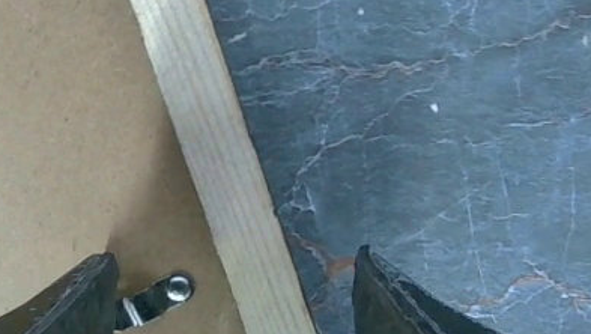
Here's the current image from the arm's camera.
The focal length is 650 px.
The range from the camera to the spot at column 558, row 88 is 6.5 inches.
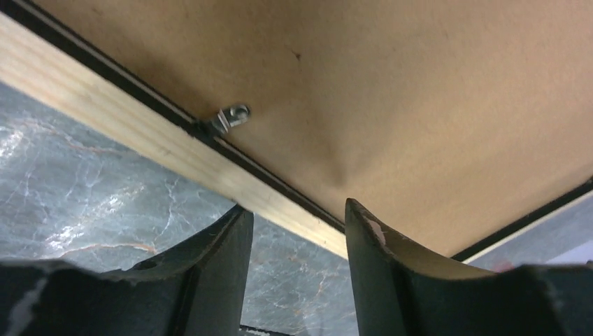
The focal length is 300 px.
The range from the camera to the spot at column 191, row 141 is 3.7 inches.
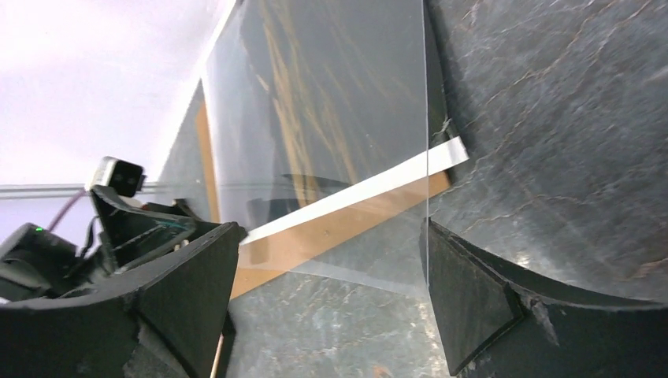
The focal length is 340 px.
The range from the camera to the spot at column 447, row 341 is 4.6 inches.
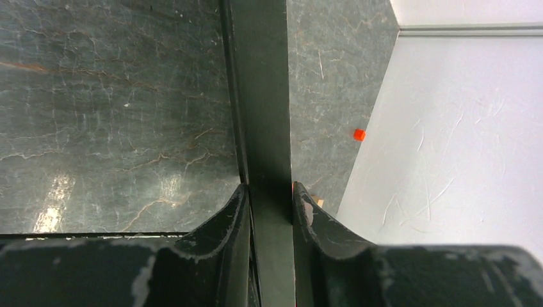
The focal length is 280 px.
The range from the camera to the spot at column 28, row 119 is 10.3 inches.
